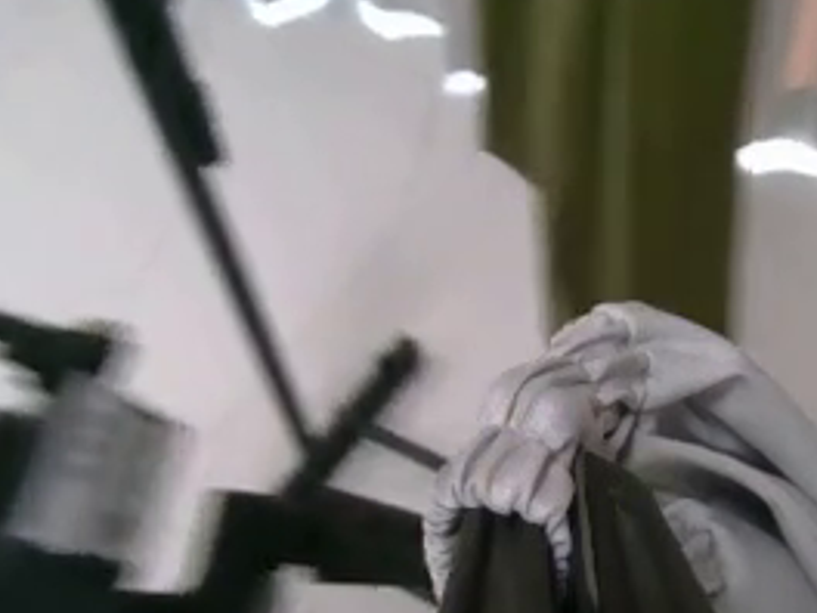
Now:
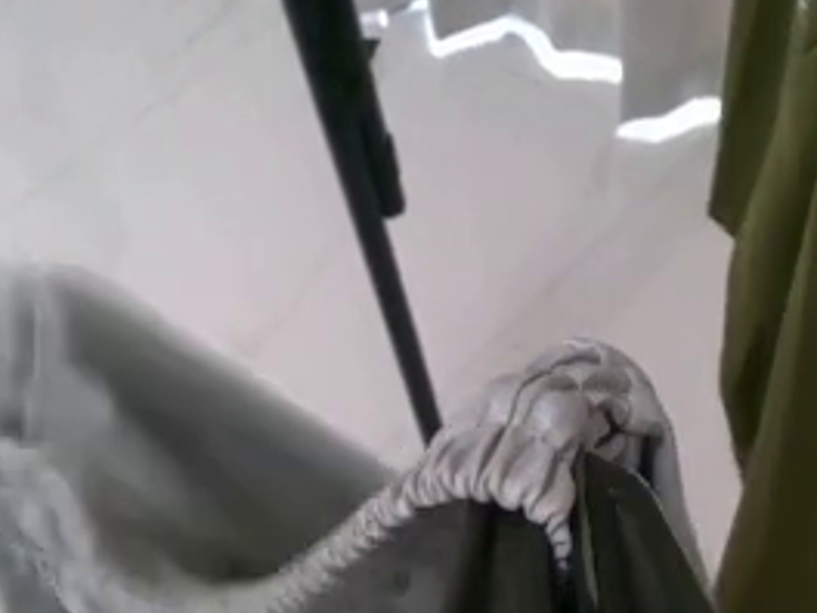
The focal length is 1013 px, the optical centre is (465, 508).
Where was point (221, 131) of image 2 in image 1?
[44, 109]
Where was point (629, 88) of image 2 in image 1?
[450, 42]
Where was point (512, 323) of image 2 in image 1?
[354, 277]
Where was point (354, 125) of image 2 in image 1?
[166, 69]
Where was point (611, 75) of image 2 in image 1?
[433, 32]
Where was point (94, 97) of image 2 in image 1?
out of view
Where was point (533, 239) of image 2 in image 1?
[369, 195]
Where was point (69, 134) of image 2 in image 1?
out of view
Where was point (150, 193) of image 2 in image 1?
out of view
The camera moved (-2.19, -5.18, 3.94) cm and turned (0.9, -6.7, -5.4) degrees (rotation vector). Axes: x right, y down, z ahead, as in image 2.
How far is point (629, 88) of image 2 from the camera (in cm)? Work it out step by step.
Match in image 1: (450, 42)
Lens distortion: small
With the camera's turn undone = (450, 42) rotated by (-0.9, 6.7, 5.4) degrees = (612, 64)
Shift in y = 64 - 88 = -24 px
Pixels from centre = 64 - 508 = -444 px
Depth = (focal length * move down - pixels from centre * move ahead) / shift = (1013 * (-5.18) - (-444) * 3.94) / (-24) = (-5247.34 - (-1749.36)) / (-24) = -3497.98 / (-24) = 145.7 cm
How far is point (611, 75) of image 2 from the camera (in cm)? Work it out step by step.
Match in image 1: (433, 32)
Lens distortion: small
With the camera's turn undone = (433, 32) rotated by (-0.9, 6.7, 5.4) degrees = (596, 53)
Shift in y = 53 - 75 = -22 px
Pixels from centre = 53 - 508 = -455 px
Depth = (focal length * move down - pixels from centre * move ahead) / shift = (1013 * (-5.18) - (-455) * 3.94) / (-22) = (-5247.34 - (-1792.7)) / (-22) = -3454.64 / (-22) = 157.0 cm
